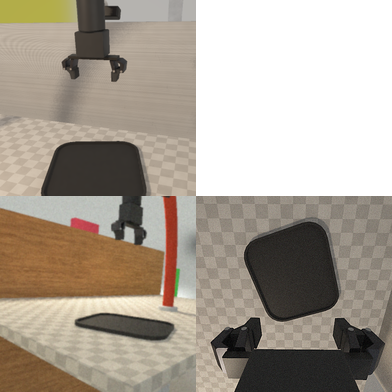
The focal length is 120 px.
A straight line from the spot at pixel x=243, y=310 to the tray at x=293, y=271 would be 20.4 centimeters long.
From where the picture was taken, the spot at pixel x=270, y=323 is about 41.1 centimeters away.
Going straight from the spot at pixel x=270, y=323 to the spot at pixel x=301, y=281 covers 17.7 centimeters.
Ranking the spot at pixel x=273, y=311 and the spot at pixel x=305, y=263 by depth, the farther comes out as the spot at pixel x=273, y=311.
